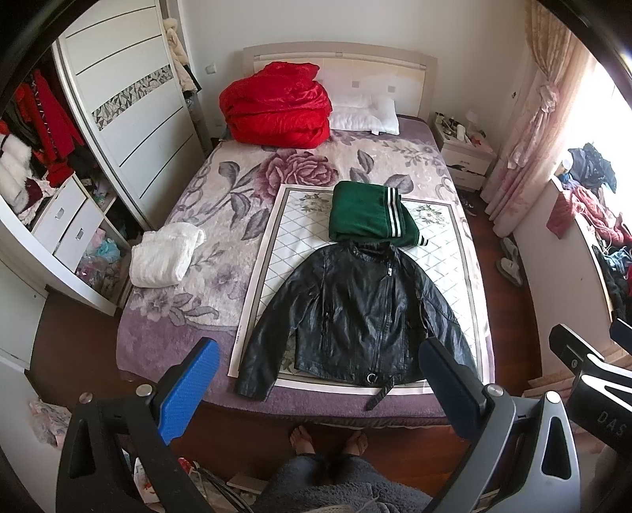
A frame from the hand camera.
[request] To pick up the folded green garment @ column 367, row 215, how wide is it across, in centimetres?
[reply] 32.8 centimetres
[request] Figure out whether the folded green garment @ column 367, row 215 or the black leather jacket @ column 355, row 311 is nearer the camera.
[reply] the black leather jacket
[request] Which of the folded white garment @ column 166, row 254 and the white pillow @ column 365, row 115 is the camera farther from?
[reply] the white pillow
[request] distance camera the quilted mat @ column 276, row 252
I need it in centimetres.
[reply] 90.9 centimetres
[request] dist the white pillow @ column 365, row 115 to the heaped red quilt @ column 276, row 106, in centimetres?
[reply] 63.6 centimetres
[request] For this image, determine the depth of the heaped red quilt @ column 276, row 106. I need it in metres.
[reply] 1.079 metres
